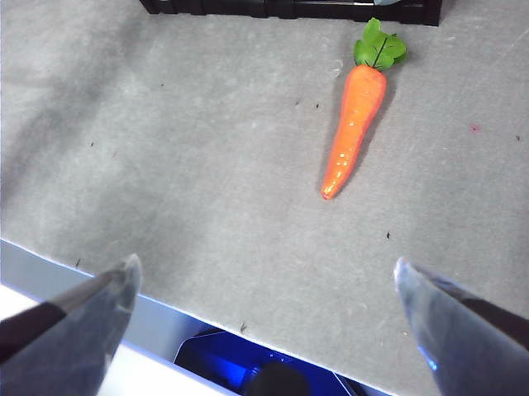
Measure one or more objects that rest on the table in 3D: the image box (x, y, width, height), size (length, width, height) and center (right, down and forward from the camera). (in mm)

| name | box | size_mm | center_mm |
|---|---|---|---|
| orange toy carrot | [321, 18, 85, 182] | [165, 44, 57] | [89, -81, 365] |

